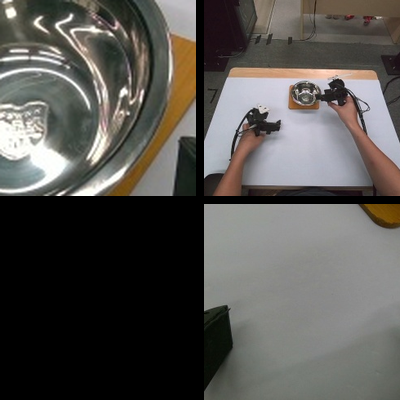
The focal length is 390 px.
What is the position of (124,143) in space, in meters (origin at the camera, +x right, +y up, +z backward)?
(0.008, -0.014, -0.125)

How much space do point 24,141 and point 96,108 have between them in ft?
0.122

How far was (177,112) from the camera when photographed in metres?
0.184

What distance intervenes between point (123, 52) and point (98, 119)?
33 mm

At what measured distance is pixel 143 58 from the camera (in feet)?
0.498

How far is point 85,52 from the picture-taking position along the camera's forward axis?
0.188 meters

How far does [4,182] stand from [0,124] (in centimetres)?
3.1

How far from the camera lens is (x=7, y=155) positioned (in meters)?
0.179

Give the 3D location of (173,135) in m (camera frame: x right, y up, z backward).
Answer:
(0.033, -0.017, -0.180)

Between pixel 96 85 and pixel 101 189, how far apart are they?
7.6 cm

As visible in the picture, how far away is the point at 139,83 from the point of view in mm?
151

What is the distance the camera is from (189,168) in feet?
0.309

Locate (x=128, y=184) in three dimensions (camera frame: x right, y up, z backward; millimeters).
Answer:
(13, -37, -167)

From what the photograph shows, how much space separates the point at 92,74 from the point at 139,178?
5.3cm

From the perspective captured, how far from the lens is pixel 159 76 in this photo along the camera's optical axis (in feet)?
0.447

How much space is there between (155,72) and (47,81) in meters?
0.073

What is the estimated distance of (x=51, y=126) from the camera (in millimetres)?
185

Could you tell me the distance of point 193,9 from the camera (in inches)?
8.69
